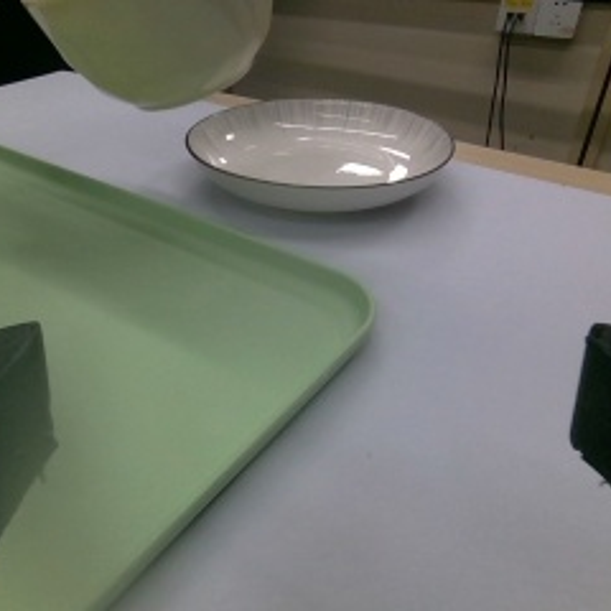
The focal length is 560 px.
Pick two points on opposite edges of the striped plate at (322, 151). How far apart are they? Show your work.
True span ≈ 16.8 cm
Edges: (192, 155), (451, 155)
Apparent span = 451 − 192 = 259 px
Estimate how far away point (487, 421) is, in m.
0.206
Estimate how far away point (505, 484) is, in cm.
18.3
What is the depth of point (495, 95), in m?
1.406
